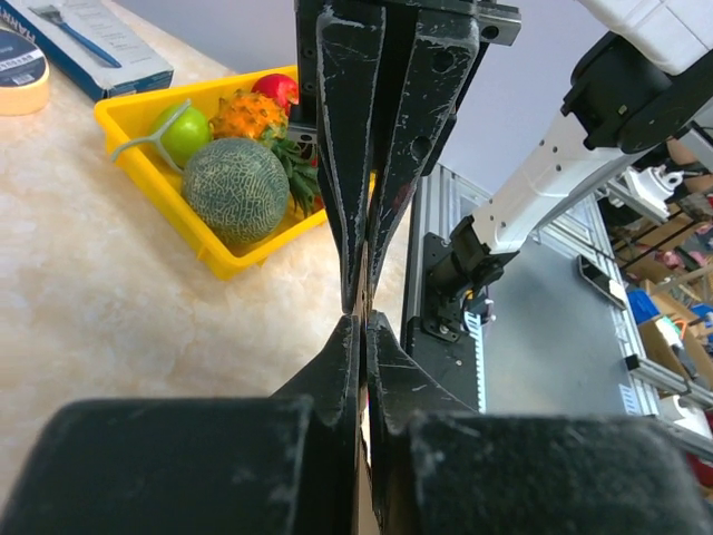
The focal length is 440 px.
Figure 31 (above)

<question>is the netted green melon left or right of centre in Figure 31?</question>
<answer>left</answer>
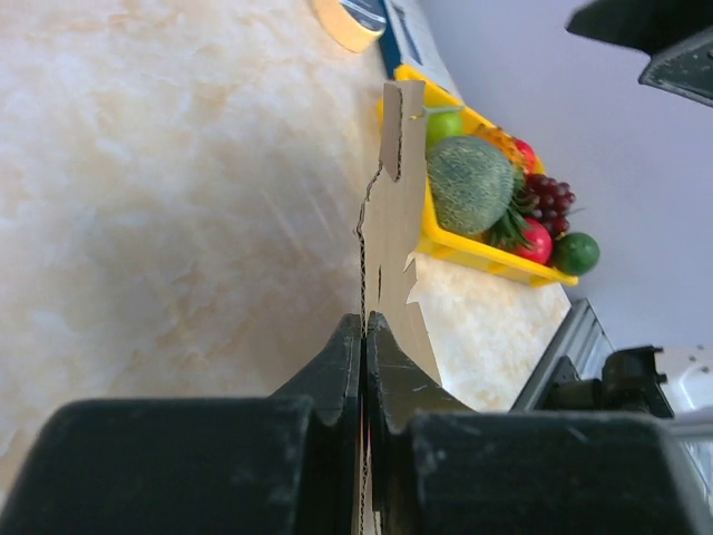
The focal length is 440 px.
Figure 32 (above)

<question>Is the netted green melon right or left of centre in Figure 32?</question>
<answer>right</answer>
